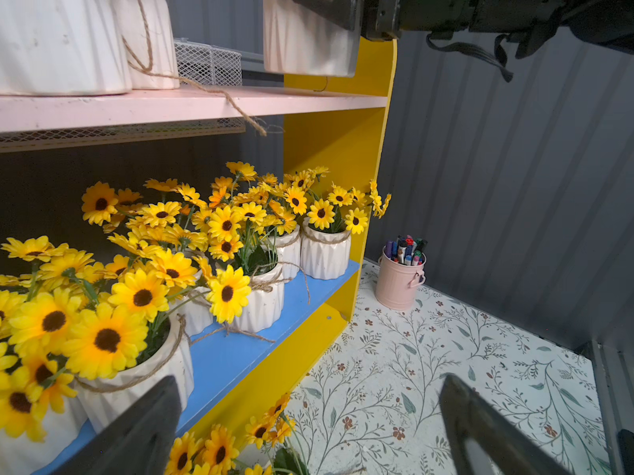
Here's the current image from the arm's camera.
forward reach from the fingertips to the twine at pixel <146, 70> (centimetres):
14
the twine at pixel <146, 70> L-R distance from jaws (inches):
left by 4
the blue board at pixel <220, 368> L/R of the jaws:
left
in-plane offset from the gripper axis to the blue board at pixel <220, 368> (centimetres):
left by 10, down by 18
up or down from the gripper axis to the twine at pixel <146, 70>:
up
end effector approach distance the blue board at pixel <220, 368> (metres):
0.15
